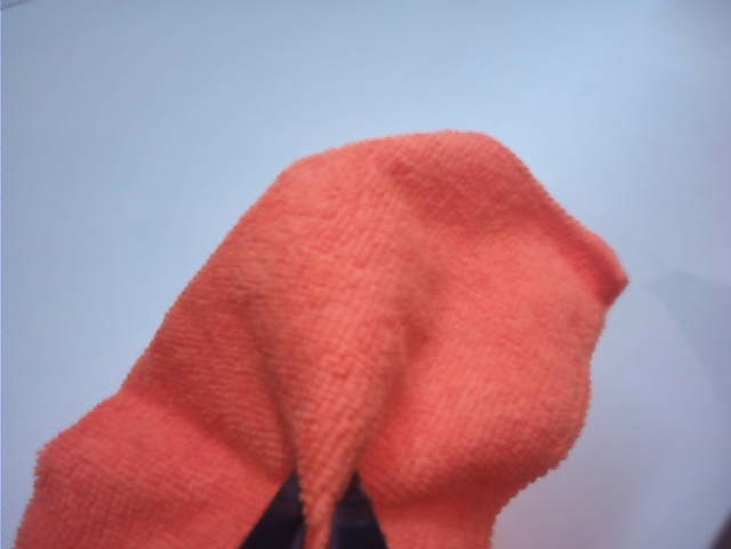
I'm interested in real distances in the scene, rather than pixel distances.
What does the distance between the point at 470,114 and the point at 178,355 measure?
0.29 metres

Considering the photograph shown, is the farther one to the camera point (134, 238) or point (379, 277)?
point (134, 238)

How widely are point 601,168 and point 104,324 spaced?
0.29 m

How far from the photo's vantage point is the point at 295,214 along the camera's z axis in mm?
112

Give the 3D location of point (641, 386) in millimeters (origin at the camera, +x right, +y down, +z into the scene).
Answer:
(121, 50, 236)

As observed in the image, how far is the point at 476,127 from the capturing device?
340 mm

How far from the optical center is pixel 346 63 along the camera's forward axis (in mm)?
376

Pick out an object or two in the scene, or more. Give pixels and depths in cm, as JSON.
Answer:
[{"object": "orange cloth", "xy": [388, 344], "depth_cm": 10.4}]

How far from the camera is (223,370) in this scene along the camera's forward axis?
0.360 feet

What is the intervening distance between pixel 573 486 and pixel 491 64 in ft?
0.97

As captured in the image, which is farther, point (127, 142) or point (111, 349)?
point (127, 142)

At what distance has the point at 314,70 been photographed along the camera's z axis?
369 mm

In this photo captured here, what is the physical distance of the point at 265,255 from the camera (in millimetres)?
108

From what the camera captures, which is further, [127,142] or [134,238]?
[127,142]

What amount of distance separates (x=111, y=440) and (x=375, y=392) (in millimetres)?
62

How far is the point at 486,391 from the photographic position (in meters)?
0.11

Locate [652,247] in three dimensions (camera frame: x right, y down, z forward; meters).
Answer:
(0.152, -0.016, 0.286)

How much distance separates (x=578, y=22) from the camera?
425mm
